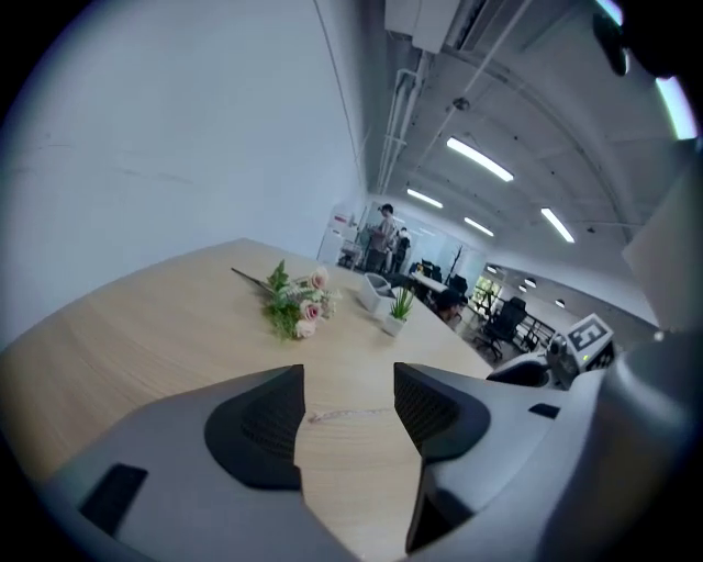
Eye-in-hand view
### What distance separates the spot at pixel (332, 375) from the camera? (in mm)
Looks like 237 mm.

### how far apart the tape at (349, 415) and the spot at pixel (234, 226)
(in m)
Best guess: 0.927 m.

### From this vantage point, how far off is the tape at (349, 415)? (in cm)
The camera is 18.3 cm from the tape at (349, 415).

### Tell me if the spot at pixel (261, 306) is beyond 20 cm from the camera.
yes

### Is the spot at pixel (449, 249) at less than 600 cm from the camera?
yes

